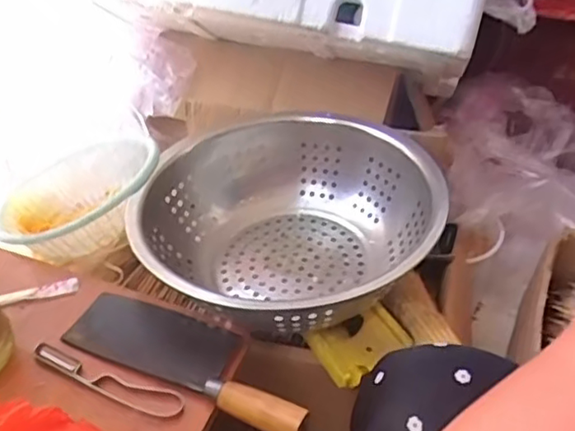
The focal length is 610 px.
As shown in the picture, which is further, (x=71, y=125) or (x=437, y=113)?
(x=437, y=113)

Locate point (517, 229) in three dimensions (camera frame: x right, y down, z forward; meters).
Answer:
(0.394, 0.025, 1.052)

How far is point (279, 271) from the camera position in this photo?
781 mm

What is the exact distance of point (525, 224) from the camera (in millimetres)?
1046

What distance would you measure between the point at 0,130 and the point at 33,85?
80mm

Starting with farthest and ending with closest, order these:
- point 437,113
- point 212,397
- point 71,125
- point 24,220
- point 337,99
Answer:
1. point 437,113
2. point 337,99
3. point 71,125
4. point 24,220
5. point 212,397

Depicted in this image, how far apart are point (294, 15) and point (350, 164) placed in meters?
0.220

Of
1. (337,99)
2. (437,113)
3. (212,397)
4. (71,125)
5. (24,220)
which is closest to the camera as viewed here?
(212,397)

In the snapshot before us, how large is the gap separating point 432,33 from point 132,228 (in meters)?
0.455

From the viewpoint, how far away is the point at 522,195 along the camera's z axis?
0.983 metres

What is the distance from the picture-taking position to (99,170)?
896 mm

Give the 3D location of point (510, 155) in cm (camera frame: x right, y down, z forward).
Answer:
(38.8, -10.4, 107.0)

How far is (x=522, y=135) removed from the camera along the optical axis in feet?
4.168

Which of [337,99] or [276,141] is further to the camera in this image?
[337,99]

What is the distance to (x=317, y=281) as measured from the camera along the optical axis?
2.517ft

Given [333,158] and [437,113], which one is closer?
[333,158]

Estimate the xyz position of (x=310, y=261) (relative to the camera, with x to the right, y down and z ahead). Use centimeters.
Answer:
(3.0, 5.9, 79.5)

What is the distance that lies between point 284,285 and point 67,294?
253 millimetres

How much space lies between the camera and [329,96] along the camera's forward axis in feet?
3.324

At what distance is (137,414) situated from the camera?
56.7cm

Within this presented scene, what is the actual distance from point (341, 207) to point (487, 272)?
39.3 cm

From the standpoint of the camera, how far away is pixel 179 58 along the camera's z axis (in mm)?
950
